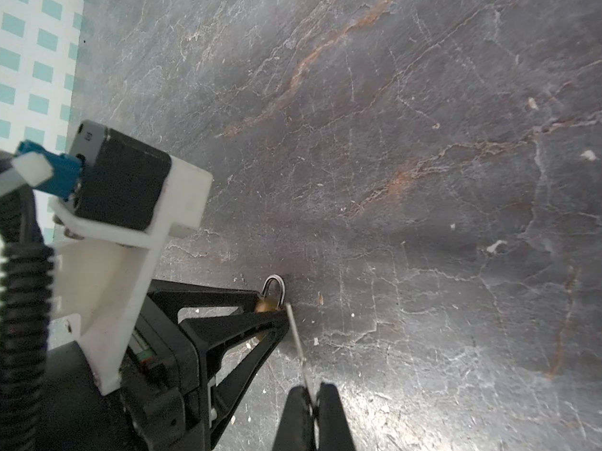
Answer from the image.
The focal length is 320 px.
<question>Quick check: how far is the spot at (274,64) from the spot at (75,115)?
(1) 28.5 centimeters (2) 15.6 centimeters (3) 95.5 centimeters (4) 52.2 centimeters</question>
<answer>4</answer>
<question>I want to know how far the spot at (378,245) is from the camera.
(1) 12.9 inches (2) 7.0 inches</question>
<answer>2</answer>
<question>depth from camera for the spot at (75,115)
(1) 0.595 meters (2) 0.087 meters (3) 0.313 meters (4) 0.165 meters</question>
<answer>1</answer>
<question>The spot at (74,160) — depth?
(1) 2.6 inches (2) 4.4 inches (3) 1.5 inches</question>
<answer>2</answer>
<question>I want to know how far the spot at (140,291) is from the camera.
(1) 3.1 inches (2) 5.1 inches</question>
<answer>2</answer>
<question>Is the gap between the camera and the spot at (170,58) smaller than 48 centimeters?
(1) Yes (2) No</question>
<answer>1</answer>
